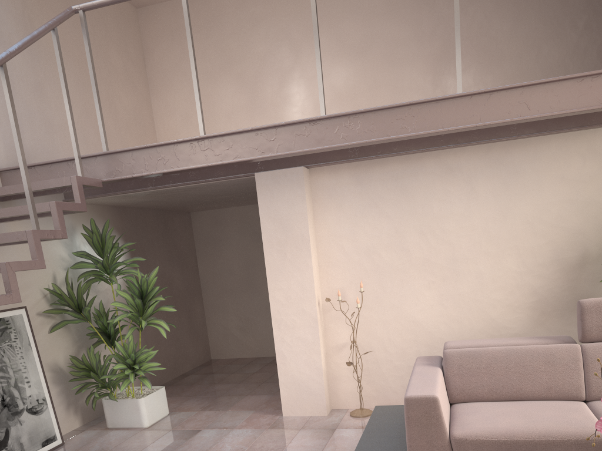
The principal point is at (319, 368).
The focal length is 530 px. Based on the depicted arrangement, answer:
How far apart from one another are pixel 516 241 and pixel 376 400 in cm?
169

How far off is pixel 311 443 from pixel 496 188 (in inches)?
92.4

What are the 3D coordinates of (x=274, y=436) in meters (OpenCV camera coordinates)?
(-0.35, 0.54, 4.17)

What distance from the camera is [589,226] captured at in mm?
3888

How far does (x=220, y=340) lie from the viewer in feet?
24.6

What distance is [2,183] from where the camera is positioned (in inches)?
165

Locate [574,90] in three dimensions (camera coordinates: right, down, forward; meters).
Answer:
(1.49, -1.62, 3.11)

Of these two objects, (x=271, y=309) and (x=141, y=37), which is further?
(x=141, y=37)

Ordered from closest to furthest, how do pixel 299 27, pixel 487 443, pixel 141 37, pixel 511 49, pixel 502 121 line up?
pixel 487 443 < pixel 502 121 < pixel 511 49 < pixel 299 27 < pixel 141 37

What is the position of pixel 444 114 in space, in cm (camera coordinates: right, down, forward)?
(78, -157, 331)

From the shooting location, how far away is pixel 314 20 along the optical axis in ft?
11.0

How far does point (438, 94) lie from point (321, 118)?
2.72 m

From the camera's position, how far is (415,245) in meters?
4.22

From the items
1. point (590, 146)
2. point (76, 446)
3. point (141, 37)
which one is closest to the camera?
point (590, 146)

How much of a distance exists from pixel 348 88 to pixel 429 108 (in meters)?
2.83

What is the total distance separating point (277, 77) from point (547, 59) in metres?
2.79

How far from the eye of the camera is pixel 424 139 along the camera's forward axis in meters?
4.01

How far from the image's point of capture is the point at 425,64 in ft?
18.1

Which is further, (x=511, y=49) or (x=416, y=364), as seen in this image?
(x=511, y=49)

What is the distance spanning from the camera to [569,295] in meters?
4.03

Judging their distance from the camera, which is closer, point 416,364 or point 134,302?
point 416,364

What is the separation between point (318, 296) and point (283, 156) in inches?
47.0

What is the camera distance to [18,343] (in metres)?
4.14
